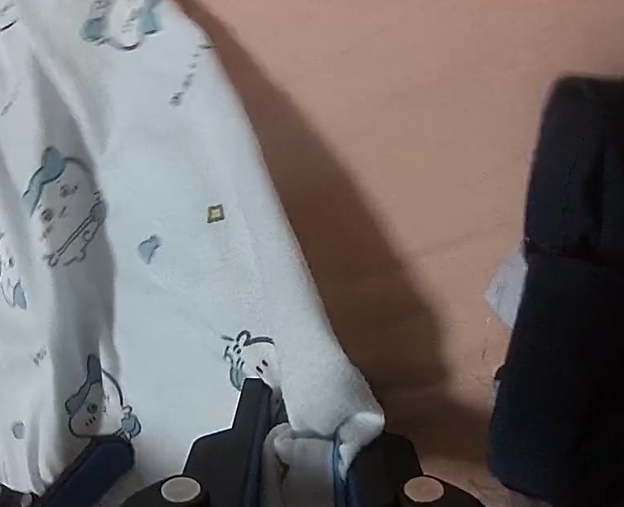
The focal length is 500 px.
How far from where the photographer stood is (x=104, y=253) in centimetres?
16.5

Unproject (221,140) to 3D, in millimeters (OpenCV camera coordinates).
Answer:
(-25, -31, 136)

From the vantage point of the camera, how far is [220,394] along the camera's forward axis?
0.150 meters

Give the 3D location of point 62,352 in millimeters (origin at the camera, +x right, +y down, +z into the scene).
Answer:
(-90, 35, 164)

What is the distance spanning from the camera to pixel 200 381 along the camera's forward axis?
15.3cm

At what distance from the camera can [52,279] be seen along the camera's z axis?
0.526 feet

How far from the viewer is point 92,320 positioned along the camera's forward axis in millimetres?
168

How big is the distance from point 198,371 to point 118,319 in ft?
0.125

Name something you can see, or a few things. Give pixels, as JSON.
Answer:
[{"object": "shorts", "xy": [114, 203]}]

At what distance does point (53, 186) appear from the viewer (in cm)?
15.9

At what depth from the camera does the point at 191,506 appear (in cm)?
7.4

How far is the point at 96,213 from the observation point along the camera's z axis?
163 mm
